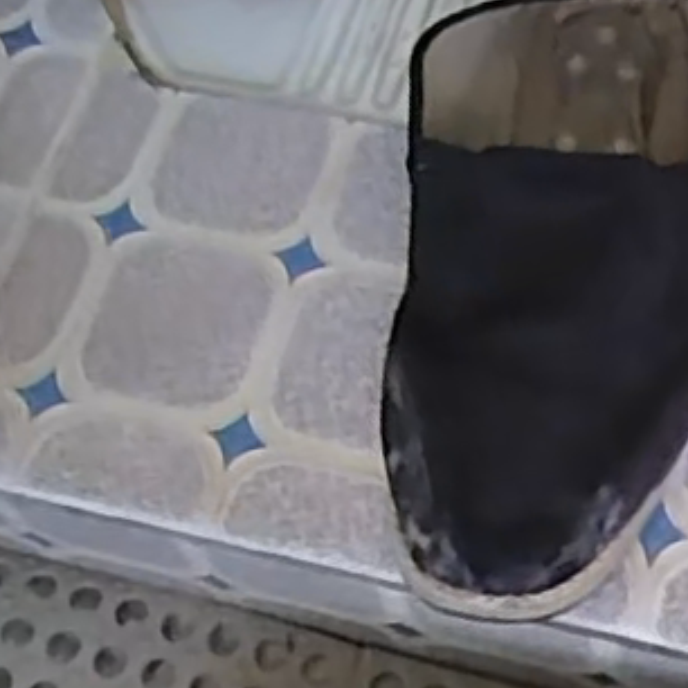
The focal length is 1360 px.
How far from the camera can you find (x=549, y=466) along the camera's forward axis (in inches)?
17.42

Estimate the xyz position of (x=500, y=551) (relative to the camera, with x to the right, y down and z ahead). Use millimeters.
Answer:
(49, 65, 429)

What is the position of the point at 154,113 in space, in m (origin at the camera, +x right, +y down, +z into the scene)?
(-0.079, -0.096, 0.572)

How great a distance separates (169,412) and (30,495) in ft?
0.186

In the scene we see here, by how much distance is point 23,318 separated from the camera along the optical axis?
1.752 ft

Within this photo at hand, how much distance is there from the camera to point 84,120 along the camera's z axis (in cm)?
58.3

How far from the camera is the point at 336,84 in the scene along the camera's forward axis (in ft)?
1.903

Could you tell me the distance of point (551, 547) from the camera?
0.431 meters

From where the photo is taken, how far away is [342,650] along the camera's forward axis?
55.7 centimetres

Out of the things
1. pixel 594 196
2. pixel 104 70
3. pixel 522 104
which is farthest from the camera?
pixel 104 70

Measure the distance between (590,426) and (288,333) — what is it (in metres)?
0.128

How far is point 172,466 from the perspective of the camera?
495mm

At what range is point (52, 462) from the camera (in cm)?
50.6

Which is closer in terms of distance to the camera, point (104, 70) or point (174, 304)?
point (174, 304)

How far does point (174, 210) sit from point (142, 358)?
0.068m

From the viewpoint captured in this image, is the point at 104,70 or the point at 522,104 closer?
the point at 522,104

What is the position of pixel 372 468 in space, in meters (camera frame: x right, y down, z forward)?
(0.010, 0.044, 0.484)

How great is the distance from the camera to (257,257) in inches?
21.11

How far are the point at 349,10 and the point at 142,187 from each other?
0.418 ft

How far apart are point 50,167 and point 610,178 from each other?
24.3cm

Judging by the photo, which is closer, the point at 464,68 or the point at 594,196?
the point at 594,196

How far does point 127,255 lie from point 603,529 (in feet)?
0.723

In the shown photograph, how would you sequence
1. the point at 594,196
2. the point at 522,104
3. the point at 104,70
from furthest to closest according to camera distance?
the point at 104,70, the point at 522,104, the point at 594,196
